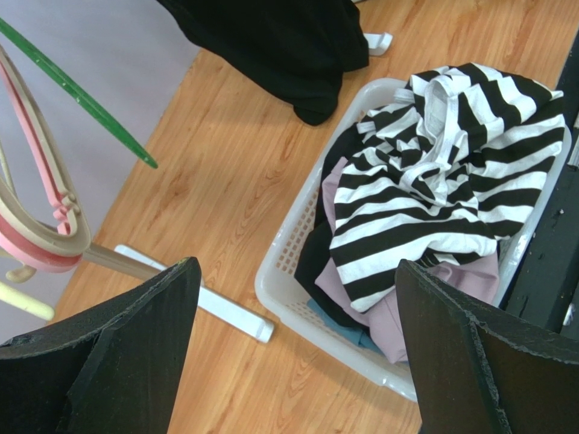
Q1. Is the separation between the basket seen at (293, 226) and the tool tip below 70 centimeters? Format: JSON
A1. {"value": true}

